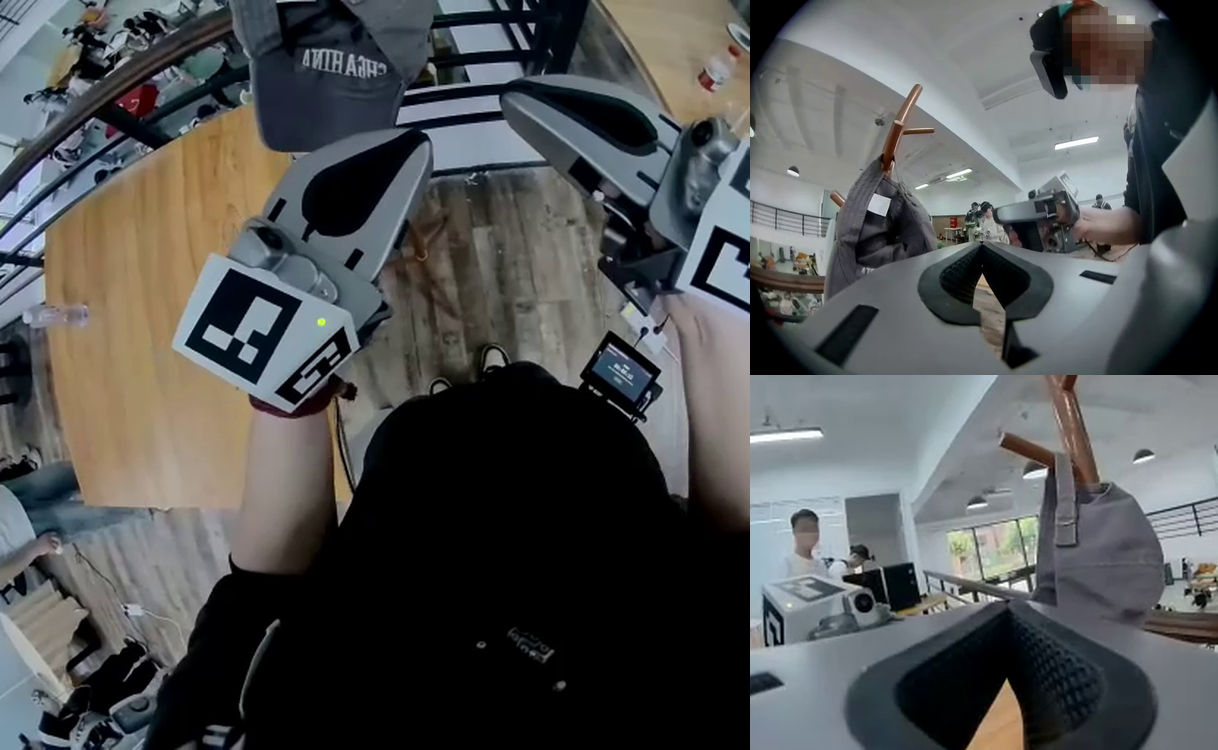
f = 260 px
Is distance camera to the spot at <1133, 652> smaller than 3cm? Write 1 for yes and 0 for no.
0
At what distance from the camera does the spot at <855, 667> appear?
7.5cm
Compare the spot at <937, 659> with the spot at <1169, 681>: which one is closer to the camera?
the spot at <1169, 681>
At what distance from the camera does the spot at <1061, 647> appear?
8.3cm
